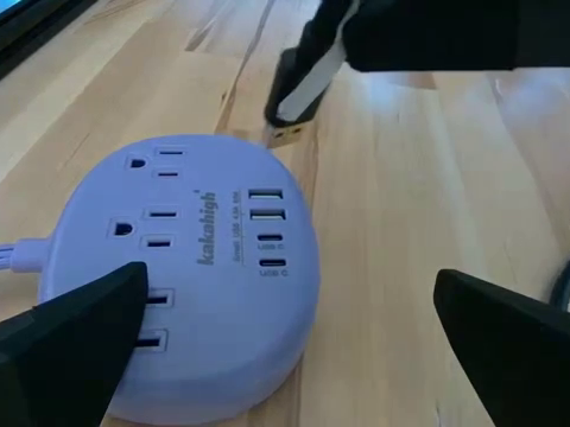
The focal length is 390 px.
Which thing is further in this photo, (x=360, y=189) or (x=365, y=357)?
(x=360, y=189)

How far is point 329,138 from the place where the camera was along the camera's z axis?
8.45 inches

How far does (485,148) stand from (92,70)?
0.243m

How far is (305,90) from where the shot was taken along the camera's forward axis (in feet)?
0.340

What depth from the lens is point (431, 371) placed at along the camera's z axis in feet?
0.432

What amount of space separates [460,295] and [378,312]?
51 millimetres

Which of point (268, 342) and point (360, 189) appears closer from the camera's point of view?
point (268, 342)

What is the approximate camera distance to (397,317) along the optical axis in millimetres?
144

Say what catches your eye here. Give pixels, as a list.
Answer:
- USB plug [289,128]

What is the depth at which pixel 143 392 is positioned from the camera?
92 millimetres

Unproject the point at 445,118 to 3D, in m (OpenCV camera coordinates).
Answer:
(0.097, -0.058, 0.240)

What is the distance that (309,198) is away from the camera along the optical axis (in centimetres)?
18.1

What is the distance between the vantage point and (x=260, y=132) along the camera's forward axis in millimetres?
212

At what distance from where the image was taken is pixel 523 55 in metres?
0.088

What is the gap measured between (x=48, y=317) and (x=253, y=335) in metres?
0.052

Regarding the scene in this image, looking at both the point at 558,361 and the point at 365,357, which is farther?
the point at 365,357

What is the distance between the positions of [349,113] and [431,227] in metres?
0.091

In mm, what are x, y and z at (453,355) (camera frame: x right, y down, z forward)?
(58, 49, 137)
